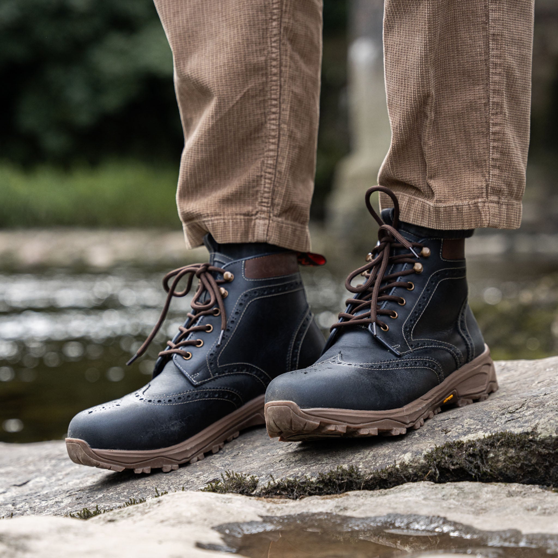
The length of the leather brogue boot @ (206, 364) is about 29.7 cm.
